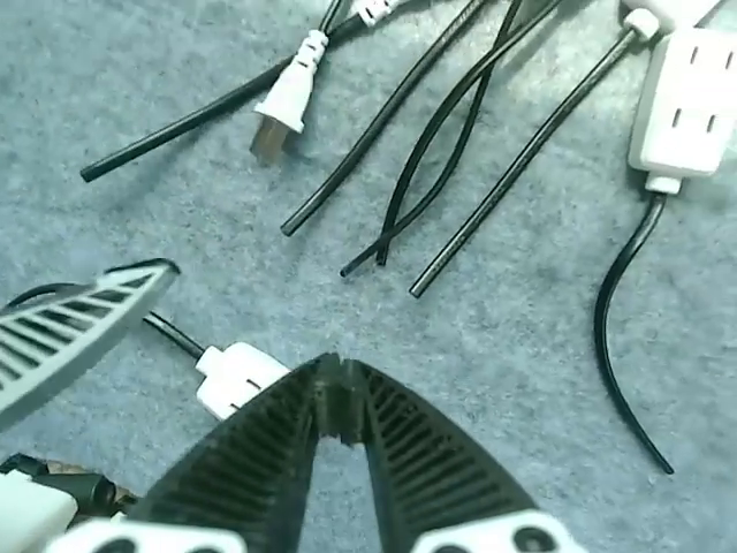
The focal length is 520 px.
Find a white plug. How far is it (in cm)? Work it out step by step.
Pixel: (236, 378)
Edge pixels: (197, 397), (260, 351)
Apparent size = √((260 − 197)² + (397 − 351)²) = 78 px
True size ≈ 3.1 cm
Distance = focal length × true size ÷ apparent size = 520 × 3.1 ÷ 78 = 20.7 cm
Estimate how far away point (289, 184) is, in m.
0.220
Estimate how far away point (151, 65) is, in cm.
21.8
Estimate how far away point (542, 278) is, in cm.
21.7
